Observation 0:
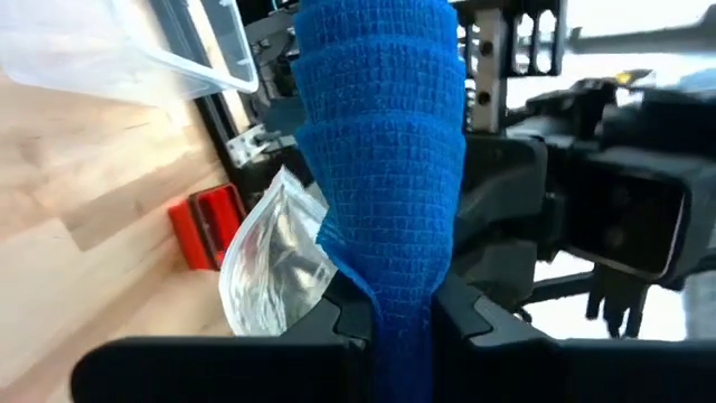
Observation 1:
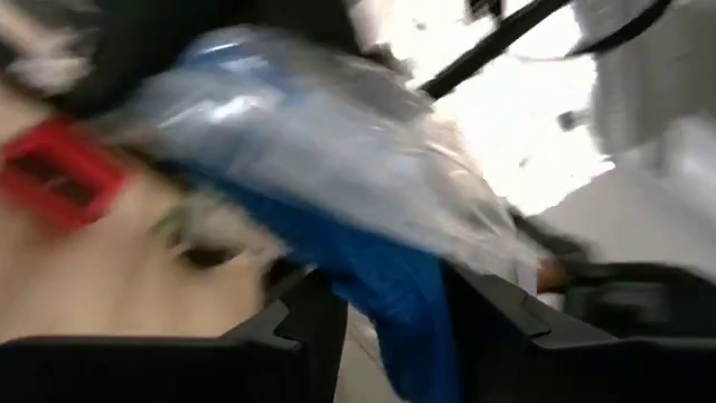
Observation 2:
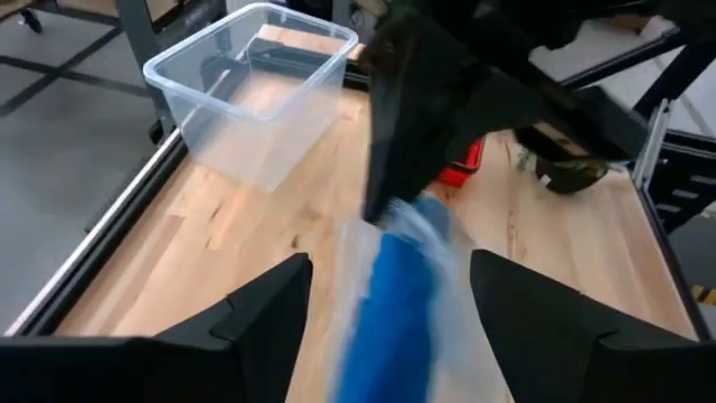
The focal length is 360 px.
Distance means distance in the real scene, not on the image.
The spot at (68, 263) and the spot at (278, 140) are 275 mm apart.
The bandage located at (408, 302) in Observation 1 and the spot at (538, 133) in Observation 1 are 3498 mm apart.
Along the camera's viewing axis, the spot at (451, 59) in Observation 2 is 132 mm out.
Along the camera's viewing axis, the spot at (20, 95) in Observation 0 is 324 mm out.
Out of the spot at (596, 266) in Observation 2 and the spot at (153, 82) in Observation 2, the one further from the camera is the spot at (596, 266) in Observation 2.
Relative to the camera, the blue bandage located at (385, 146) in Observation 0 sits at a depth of 79 mm.
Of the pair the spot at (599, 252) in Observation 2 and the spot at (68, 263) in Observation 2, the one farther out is the spot at (599, 252) in Observation 2.
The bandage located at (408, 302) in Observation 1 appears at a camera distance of 86 mm.
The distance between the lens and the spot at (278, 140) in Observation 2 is 445 mm.
